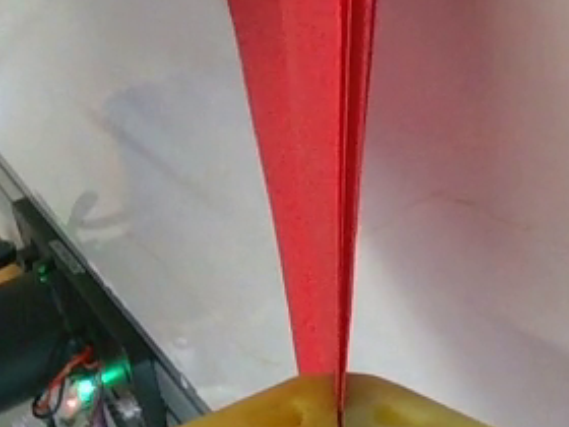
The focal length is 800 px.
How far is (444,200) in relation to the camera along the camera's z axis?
12.8 centimetres

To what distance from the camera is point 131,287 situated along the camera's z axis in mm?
350

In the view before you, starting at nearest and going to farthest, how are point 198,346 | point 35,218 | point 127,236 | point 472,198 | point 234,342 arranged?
point 472,198
point 234,342
point 198,346
point 127,236
point 35,218

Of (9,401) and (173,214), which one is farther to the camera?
(9,401)

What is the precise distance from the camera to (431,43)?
11.5 centimetres

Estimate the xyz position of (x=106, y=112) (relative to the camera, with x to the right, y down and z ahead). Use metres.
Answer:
(-0.062, -0.036, 0.282)

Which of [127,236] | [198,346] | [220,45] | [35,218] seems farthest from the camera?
[35,218]

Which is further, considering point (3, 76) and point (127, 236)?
point (3, 76)

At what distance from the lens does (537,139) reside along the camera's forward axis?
4.09 inches

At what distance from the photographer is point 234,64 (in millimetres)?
175

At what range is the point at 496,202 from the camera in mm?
116

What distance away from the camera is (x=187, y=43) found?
0.639 feet

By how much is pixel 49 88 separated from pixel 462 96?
0.875 ft

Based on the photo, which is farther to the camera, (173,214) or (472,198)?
(173,214)

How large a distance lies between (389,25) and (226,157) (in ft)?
0.283

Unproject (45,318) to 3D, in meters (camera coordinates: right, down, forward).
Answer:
(-0.121, 0.052, 0.420)

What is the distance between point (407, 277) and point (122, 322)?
25.8 centimetres

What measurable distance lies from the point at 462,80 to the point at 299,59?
0.103 ft

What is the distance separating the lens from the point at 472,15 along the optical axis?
0.105 metres

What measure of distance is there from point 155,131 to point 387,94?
0.125m

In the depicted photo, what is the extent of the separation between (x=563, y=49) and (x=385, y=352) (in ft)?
0.289

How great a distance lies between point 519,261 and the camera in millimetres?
117

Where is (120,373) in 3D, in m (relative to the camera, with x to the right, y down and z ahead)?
(-0.077, 0.074, 0.392)
